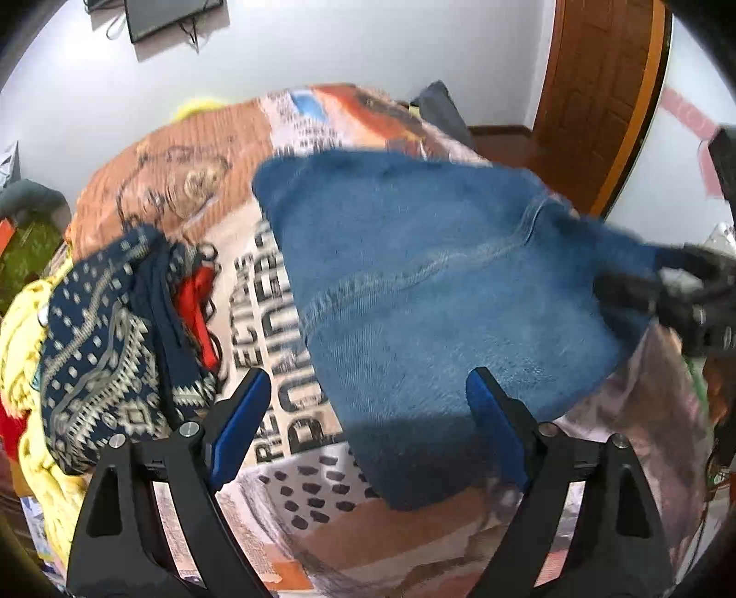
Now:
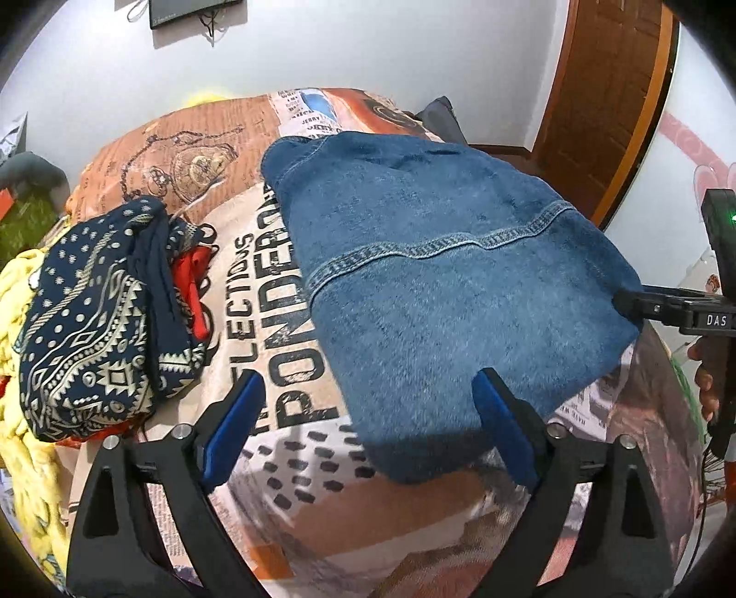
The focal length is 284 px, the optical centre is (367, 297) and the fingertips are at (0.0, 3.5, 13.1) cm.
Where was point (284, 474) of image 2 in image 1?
[299, 497]
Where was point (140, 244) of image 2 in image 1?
[141, 278]
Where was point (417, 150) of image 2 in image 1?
[401, 161]
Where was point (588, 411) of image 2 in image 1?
[594, 421]
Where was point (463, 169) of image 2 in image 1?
[448, 179]
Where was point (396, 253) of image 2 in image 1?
[381, 281]
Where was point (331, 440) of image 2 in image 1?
[342, 463]
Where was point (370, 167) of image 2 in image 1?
[355, 184]
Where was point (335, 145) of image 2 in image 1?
[320, 163]
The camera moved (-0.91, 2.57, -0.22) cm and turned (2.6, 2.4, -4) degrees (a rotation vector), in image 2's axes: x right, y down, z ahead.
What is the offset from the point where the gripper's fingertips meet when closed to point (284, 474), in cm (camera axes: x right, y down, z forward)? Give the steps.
Match in image 1: (299, 497)
Lens distortion: too large to triangulate
Depth by eye ~ 13.7 cm
Right of the camera ~ -4.9 cm
Down from the camera ~ 10.4 cm
From the fingertips = (right, down, depth) - fingertips = (-4.9, 10.4, 13.7) - (0.0, 3.5, 13.1) = (-4.9, 6.9, 0.6) cm
Between the fingers? no
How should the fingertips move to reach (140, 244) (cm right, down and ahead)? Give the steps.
Match in image 1: (141, 278)
Lens distortion: too large to triangulate
Depth by eye ~ 19.2 cm
Right of the camera ~ -20.5 cm
Down from the camera ~ -4.8 cm
From the fingertips = (right, down, depth) - fingertips = (-20.5, -4.8, 19.2) - (0.0, 3.5, 13.1) = (-20.5, -8.3, 6.1) cm
Between the fingers? no
